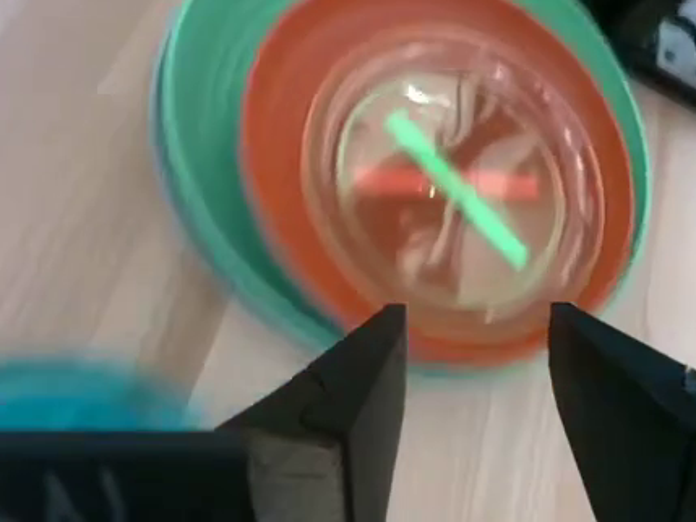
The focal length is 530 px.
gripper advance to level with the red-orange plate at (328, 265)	4 inches
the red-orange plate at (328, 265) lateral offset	2 inches to the left
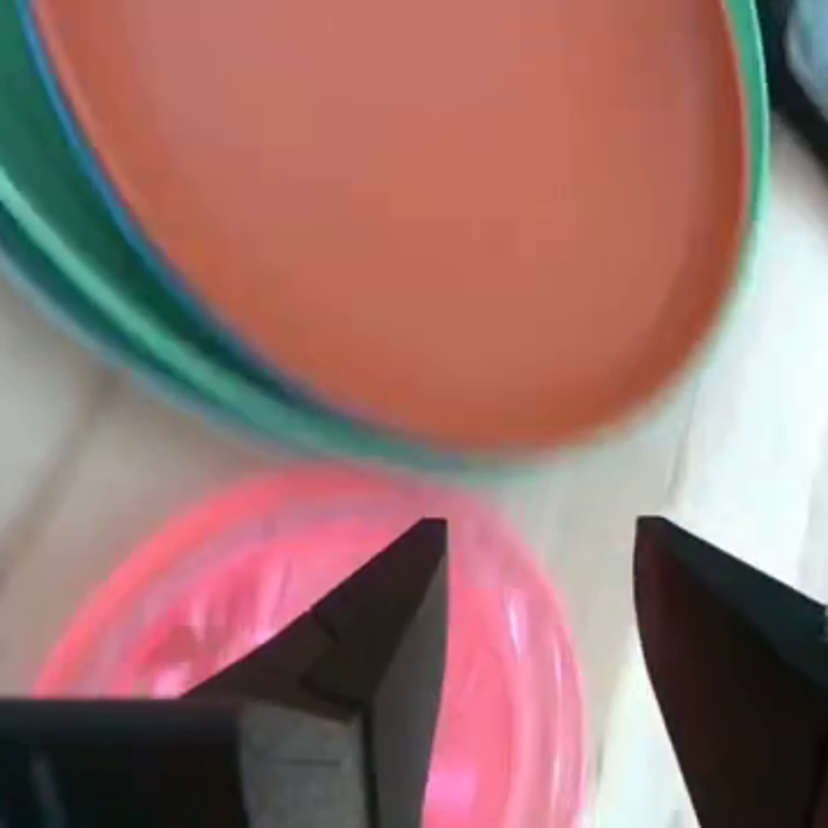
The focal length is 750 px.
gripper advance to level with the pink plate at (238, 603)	2 inches
